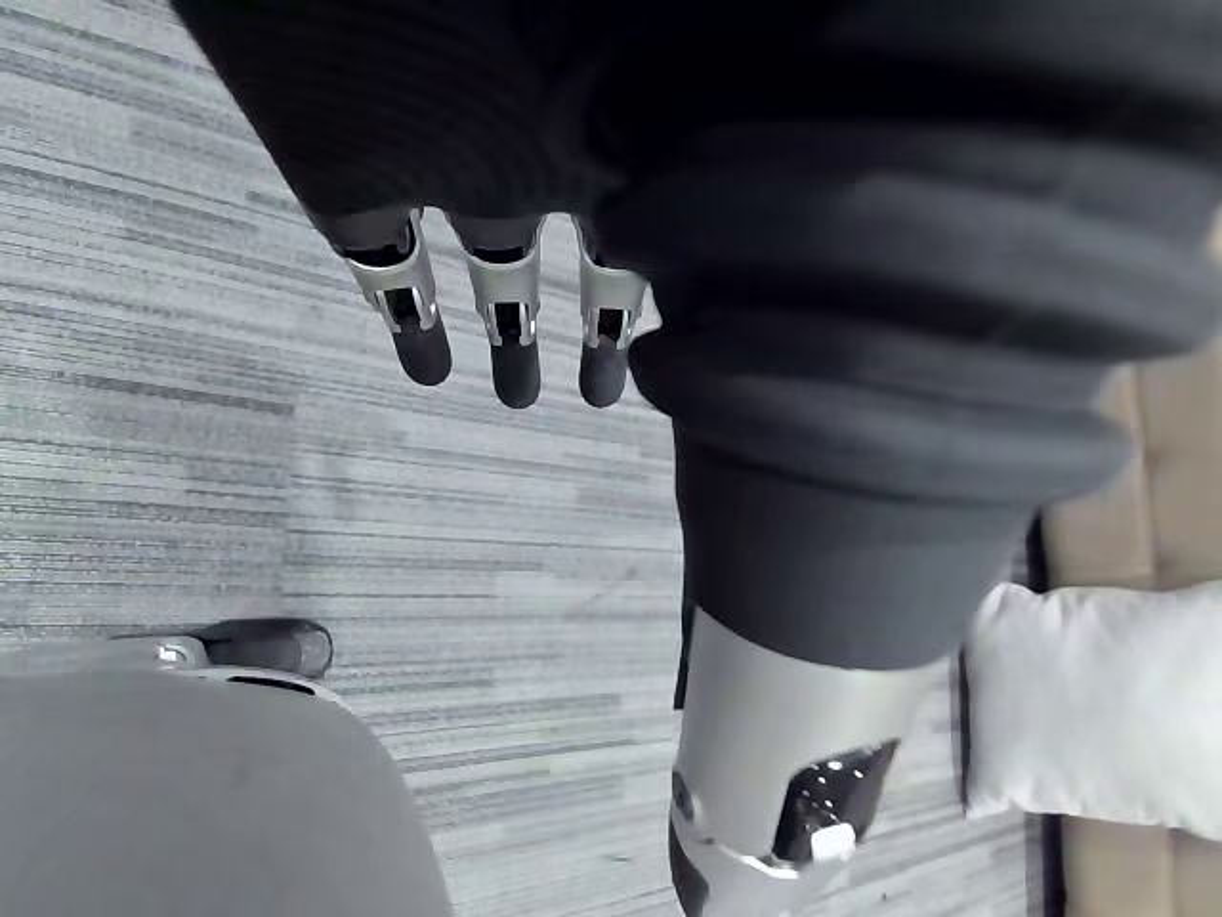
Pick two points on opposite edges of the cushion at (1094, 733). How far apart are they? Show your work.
True size ≈ 36.7 cm
Endpoints: (1094, 589), (1094, 816)
Size in the image = 816 - 589 = 227 px
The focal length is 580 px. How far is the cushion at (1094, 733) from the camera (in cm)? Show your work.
Distance = focal length · true size / size in the image = 580 · 36.7 / 227 = 93.8 cm
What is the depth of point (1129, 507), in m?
1.076
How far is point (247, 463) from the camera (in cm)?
52.6
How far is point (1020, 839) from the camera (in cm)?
97.8
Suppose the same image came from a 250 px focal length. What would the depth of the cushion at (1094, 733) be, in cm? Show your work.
Distance = focal length · true size / size in the image = 250 · 36.7 / 227 = 40.4 cm
